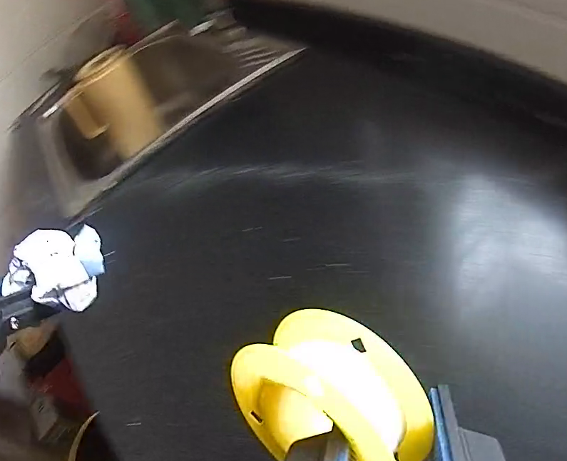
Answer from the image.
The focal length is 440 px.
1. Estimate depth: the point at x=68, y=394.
Roughly 115.4cm.
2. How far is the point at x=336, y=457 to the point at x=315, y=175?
They're about 35.2cm apart.
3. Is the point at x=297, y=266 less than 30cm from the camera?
No
